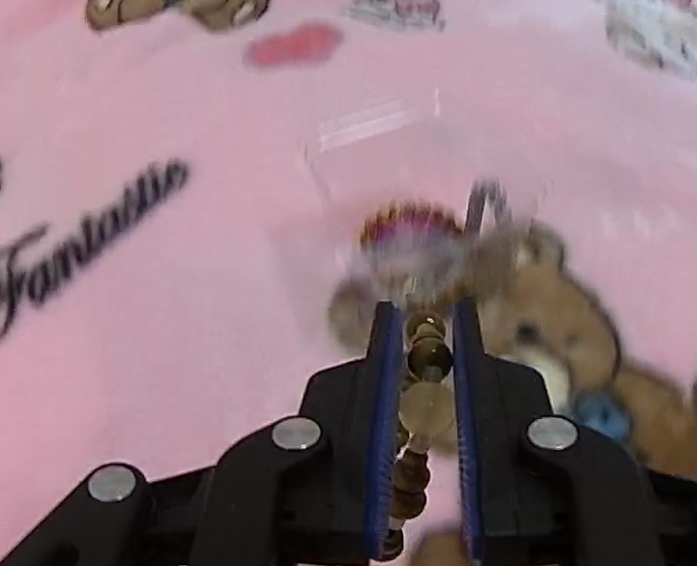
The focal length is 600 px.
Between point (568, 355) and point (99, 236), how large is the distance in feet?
0.851

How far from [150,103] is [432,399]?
358 mm

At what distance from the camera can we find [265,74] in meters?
0.419

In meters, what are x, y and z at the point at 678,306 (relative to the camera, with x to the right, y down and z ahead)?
(0.172, 0.018, 0.281)

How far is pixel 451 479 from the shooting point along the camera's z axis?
0.238 m

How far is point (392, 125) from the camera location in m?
0.385

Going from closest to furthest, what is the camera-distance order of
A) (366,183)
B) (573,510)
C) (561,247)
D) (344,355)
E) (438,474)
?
(573,510)
(438,474)
(344,355)
(561,247)
(366,183)

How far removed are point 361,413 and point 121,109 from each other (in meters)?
0.374

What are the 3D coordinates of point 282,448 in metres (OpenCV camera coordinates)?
(-0.010, 0.024, 0.082)

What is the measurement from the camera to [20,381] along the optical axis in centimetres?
26.3

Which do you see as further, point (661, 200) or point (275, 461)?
point (661, 200)

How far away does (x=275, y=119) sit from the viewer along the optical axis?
1.267 ft

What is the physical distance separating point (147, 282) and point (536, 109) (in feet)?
0.923

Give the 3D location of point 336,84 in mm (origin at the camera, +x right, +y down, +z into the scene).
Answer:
(-10, -141, 410)

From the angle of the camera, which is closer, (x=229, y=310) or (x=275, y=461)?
(x=275, y=461)

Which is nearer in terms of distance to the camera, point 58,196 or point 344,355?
point 344,355

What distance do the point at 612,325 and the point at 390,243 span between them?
0.125 metres

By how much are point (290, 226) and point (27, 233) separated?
0.160m

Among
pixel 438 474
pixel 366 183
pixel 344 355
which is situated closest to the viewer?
pixel 438 474

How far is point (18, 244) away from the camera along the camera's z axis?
1.017 ft

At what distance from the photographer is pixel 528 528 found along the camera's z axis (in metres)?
0.070

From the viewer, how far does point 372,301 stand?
11.94 inches

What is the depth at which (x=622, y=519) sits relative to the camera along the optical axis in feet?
0.207
